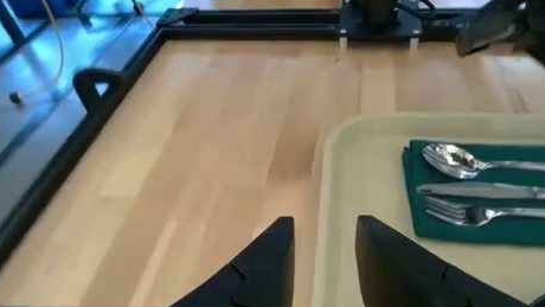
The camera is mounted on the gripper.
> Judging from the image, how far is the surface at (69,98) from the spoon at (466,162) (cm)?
About 215.1 centimeters, straight-line.
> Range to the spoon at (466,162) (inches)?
15.4 inches, roughly.
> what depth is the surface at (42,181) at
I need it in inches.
Somewhere near 17.3 inches.
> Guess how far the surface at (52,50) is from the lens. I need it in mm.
2511 millimeters from the camera.
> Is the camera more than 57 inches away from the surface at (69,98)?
Yep.
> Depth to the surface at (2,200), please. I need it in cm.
158.4 centimeters.
